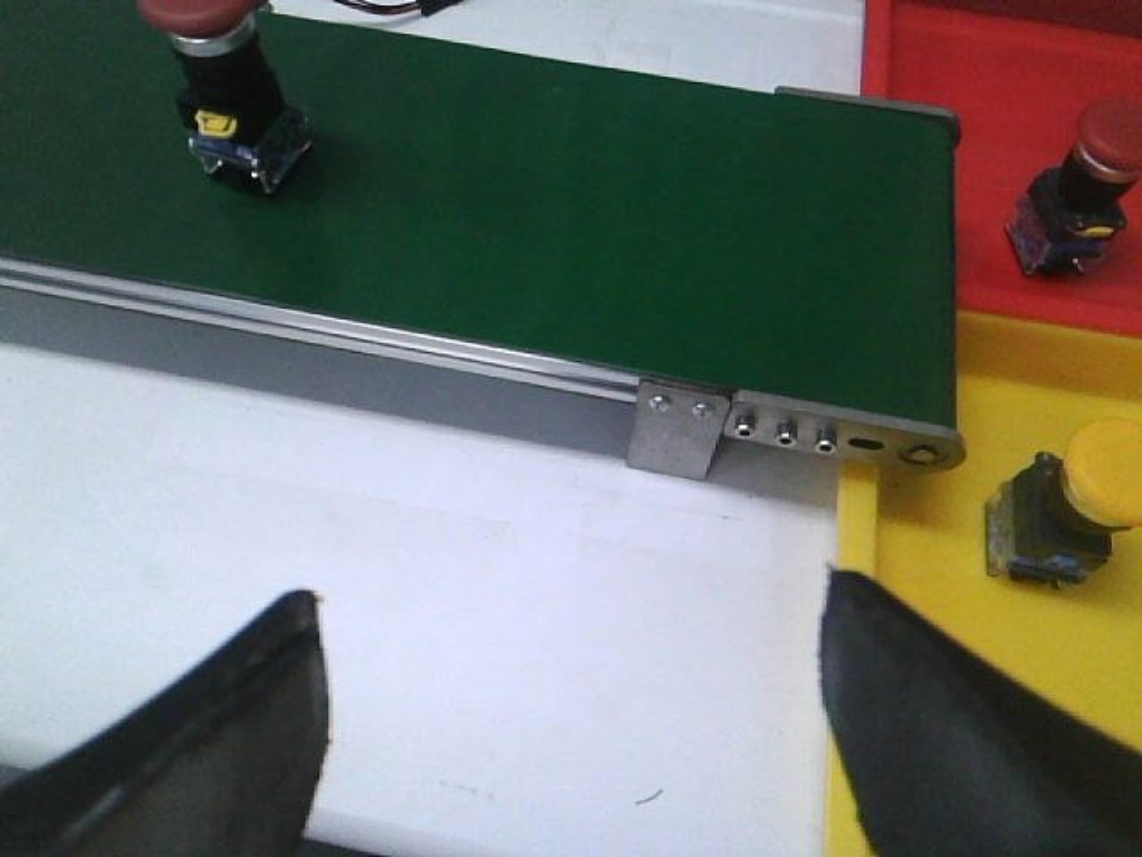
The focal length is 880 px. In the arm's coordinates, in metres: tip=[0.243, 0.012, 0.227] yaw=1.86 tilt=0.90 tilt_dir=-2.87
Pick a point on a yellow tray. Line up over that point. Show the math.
Yellow tray: pixel (1037, 382)
Spot straight below the gripper: (574, 827)
Error right in the image ≈ 0.205 m
Error up in the image ≈ 0.175 m
Image right, in the arm's axes = (cos(yaw), sin(yaw)) = (cos(1.86), sin(1.86)) = (-0.285, 0.958)
Image up, in the arm's axes = (-sin(yaw), cos(yaw)) = (-0.958, -0.285)
Move = error right · image right + error up · image up = 0.205 · (-0.285, 0.958) + 0.175 · (-0.958, -0.285) = (-0.226, 0.147) m
Goal = tip + move = (0.243, 0.012) + (-0.226, 0.147) = (0.017, 0.159) m
Length of the move = √((-0.226)² + 0.147²) = 0.270 m
Lined up already (within 0.02 m)? 0.270 ≥ 0.02, so no
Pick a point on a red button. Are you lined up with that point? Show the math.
Red button: pixel (1112, 120)
Spot straight below the gripper: (574, 827)
Error right in the image ≈ 0.222 m
Error up in the image ≈ 0.253 m
Image right, in the arm's axes = (cos(yaw), sin(yaw)) = (cos(1.86), sin(1.86)) = (-0.285, 0.958)
Image up, in the arm's axes = (-sin(yaw), cos(yaw)) = (-0.958, -0.285)
Move = error right · image right + error up · image up = 0.222 · (-0.285, 0.958) + 0.253 · (-0.958, -0.285) = (-0.306, 0.141) m
Goal = tip + move = (0.243, 0.012) + (-0.306, 0.141) = (-0.063, 0.153) m
Length of the move = √((-0.306)² + 0.141²) = 0.337 m
Lined up (within 0.02 m)? 0.337 ≥ 0.02, so no
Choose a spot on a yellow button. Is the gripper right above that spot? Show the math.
Yellow button: pixel (1103, 450)
Spot straight below the gripper: (574, 827)
Error right in the image ≈ 0.175 m
Error up in the image ≈ 0.104 m
Image right, in the arm's axes = (cos(yaw), sin(yaw)) = (cos(1.86), sin(1.86)) = (-0.285, 0.958)
Image up, in the arm's axes = (-sin(yaw), cos(yaw)) = (-0.958, -0.285)
Move = error right · image right + error up · image up = 0.175 · (-0.285, 0.958) + 0.104 · (-0.958, -0.285) = (-0.150, 0.138) m
Goal = tip + move = (0.243, 0.012) + (-0.150, 0.138) = (0.093, 0.150) m
Length of the move = √((-0.150)² + 0.138²) = 0.204 m
Lined up (within 0.02 m)? 0.204 ≥ 0.02, so no
